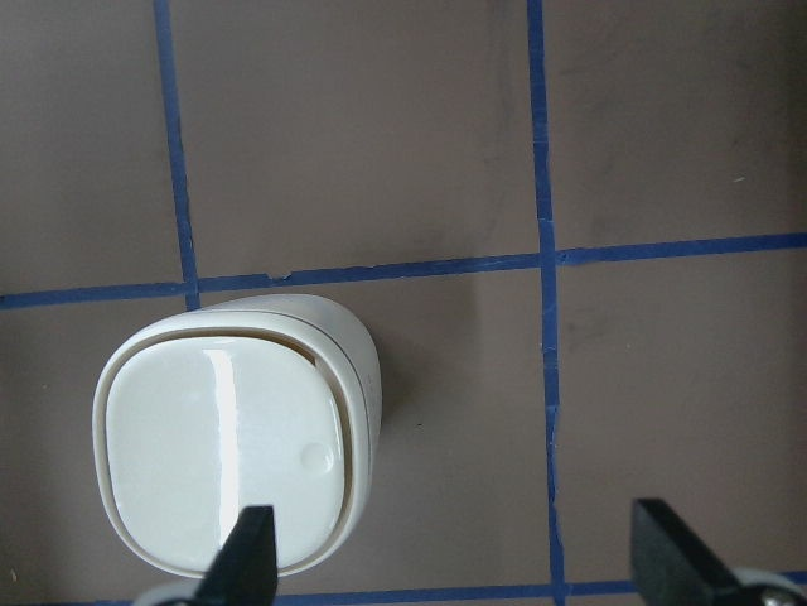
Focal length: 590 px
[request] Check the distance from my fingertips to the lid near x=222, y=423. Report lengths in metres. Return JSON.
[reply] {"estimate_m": 0.141}
